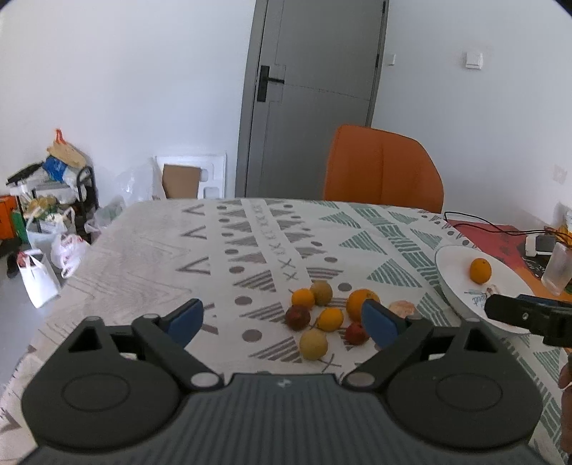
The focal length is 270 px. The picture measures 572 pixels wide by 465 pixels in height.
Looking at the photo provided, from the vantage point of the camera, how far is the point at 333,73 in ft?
4.771

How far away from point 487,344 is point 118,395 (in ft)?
0.367

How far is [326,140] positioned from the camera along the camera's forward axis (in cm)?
168.1

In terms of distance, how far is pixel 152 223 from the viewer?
397 millimetres

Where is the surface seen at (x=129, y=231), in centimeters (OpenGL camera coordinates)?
(-24.1, 1.2, -36.6)

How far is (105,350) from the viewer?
0.062 m

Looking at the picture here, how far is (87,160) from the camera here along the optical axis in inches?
53.55

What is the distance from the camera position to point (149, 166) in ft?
4.508

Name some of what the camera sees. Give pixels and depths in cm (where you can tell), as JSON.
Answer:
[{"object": "orange chair", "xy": [383, 172], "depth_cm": 84.0}, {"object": "clear glass", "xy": [556, 267]}, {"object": "patterned tablecloth", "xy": [150, 258], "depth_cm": 31.8}, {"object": "yellow fruit", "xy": [314, 343], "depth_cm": 21.9}]

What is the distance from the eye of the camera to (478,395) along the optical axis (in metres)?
0.043

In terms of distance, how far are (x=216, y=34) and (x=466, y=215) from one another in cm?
158.1

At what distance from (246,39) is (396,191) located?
4.129 feet

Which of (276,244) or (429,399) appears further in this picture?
(276,244)

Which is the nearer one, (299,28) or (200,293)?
(200,293)

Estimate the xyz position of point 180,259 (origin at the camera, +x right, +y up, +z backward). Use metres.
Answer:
(-0.134, -0.026, -0.325)

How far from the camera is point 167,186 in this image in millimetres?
1555

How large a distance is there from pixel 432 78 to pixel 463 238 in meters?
1.089

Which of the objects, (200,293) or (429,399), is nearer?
(429,399)
